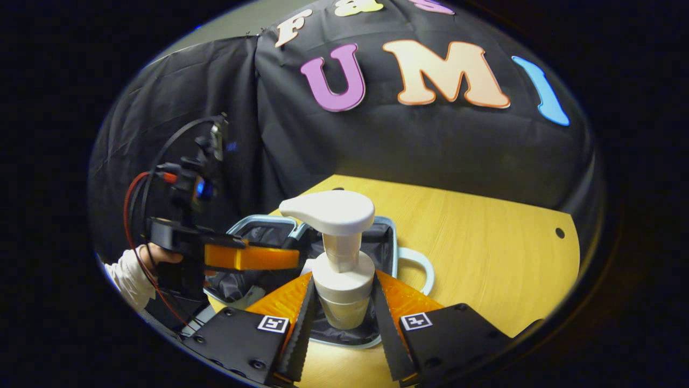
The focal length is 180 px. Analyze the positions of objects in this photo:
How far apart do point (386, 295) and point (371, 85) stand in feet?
2.11

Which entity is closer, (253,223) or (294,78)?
(253,223)

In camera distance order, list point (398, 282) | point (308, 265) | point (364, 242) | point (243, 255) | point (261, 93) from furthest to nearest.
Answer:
1. point (261, 93)
2. point (364, 242)
3. point (308, 265)
4. point (243, 255)
5. point (398, 282)

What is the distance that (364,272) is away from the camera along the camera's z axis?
113 millimetres

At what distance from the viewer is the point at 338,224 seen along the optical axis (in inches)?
3.37

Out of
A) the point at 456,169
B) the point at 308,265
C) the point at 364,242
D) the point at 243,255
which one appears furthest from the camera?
the point at 456,169

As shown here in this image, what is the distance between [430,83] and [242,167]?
1018 mm

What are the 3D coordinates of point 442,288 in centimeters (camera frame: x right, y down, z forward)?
(19.5, 20.4, 26.5)

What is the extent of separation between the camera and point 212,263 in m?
0.13

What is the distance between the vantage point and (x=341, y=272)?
11.1cm

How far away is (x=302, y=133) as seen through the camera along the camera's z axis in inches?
30.03

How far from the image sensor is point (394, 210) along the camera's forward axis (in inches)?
20.99

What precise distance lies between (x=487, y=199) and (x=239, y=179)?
1.21 m

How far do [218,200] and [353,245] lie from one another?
979 mm

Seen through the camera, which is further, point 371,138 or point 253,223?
point 371,138

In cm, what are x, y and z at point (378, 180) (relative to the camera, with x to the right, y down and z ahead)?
(14.0, -8.8, 71.0)

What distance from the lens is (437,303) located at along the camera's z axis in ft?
0.26

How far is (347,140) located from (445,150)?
377 mm

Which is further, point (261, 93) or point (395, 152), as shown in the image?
point (261, 93)

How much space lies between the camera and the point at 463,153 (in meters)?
0.45

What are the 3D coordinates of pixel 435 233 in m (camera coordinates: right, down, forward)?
(0.242, 0.105, 0.409)

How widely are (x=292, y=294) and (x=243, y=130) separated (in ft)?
3.45

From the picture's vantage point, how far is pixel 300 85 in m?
0.61
